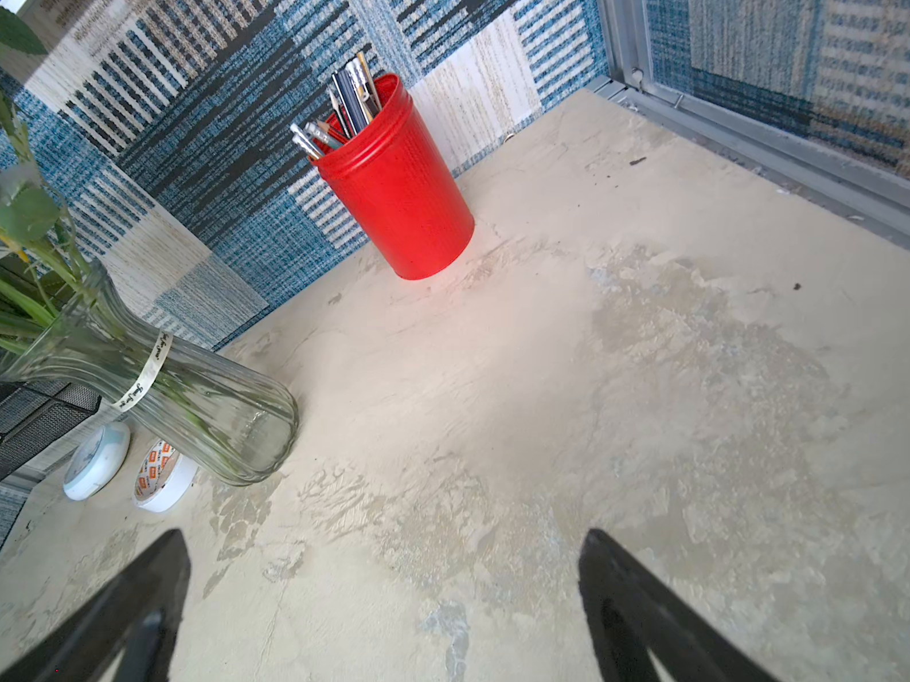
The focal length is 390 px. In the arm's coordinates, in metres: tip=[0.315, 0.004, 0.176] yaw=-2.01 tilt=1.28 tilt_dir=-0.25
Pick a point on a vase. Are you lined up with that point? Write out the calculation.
Vase: pixel (222, 411)
Going straight down, the gripper lands at: (571, 649)
Offset right in the image ~ -0.231 m
Offset up in the image ~ 0.161 m
Image right, in the arm's axes = (cos(yaw), sin(yaw)) = (cos(-2.01), sin(-2.01)) = (-0.425, -0.905)
Image up, in the arm's axes = (-sin(yaw), cos(yaw)) = (0.905, -0.425)
Move = offset right * image right + offset up * image up = -0.231 * (-0.425, -0.905) + 0.161 * (0.905, -0.425) = (0.244, 0.141) m
New position = tip + move = (0.315, 0.004) + (0.244, 0.141) = (0.559, 0.145) m
Distance to move = sqrt(0.244**2 + 0.141**2) = 0.282 m
Lined up (within 0.02 m)? 0.282 >= 0.02, so no
